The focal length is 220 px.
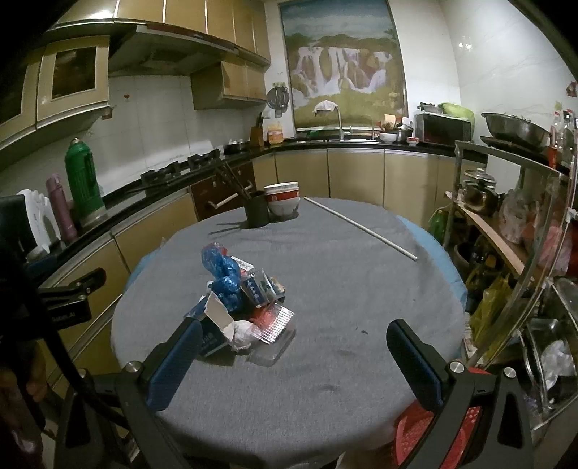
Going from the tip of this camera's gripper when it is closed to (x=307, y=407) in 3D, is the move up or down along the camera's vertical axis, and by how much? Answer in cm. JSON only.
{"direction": "down", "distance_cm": 15.6}

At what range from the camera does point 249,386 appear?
26.1 centimetres

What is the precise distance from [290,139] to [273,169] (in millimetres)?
616

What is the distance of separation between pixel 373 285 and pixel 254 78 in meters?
2.140

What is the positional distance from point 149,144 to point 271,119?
4.293 feet

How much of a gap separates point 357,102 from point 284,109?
0.730 metres

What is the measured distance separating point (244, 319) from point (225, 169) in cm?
51.5

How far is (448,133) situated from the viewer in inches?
47.73

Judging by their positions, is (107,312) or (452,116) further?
(452,116)

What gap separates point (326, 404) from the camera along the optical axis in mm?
229

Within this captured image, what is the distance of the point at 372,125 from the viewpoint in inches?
68.71

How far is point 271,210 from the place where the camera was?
70.9 centimetres

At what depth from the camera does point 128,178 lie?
102.0 centimetres

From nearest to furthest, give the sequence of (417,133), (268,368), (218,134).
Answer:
(268,368) → (417,133) → (218,134)

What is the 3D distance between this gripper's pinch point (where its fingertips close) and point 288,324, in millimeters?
239

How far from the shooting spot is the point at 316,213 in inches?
29.52

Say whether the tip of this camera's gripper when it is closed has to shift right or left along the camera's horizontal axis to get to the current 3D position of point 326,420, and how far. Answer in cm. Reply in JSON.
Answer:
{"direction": "right", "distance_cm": 4.0}

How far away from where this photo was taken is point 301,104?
6.048ft

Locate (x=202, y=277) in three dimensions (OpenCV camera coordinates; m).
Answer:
(-0.211, 0.057, 0.491)

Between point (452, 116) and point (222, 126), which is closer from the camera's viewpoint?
point (452, 116)

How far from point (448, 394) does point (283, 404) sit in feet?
0.798

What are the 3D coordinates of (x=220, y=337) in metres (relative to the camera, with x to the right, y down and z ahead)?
(-0.098, 0.114, 0.278)

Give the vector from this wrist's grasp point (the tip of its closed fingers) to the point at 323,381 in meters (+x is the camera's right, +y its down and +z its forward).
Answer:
(0.040, 0.134, 0.130)

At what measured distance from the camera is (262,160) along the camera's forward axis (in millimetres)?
1524

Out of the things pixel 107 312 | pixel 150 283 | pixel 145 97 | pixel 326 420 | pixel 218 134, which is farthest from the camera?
pixel 218 134

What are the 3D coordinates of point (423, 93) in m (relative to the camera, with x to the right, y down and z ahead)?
(1.204, -1.478, 1.360)
